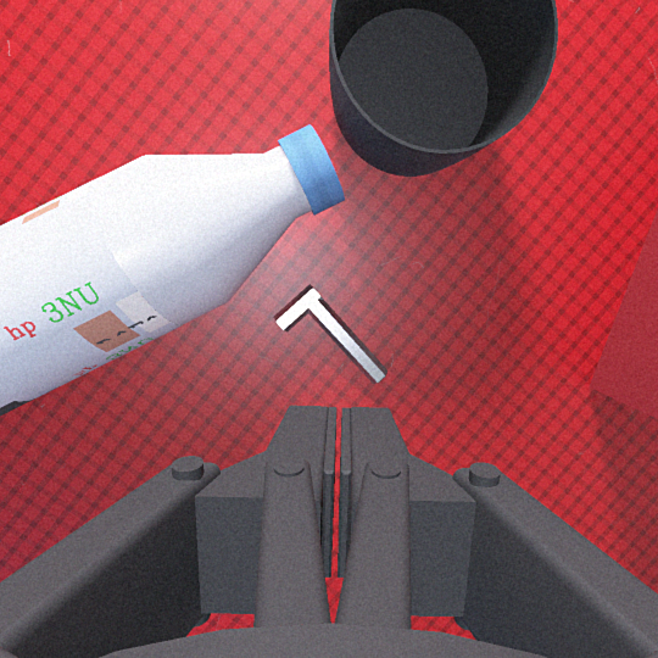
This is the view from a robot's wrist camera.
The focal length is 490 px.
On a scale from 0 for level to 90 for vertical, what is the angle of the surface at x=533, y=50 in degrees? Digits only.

89

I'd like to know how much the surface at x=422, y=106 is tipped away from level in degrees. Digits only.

0

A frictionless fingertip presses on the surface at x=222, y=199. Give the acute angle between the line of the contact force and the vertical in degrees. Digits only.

24

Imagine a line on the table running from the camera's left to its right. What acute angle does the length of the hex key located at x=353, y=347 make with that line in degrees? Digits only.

48

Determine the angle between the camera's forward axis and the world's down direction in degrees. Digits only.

8

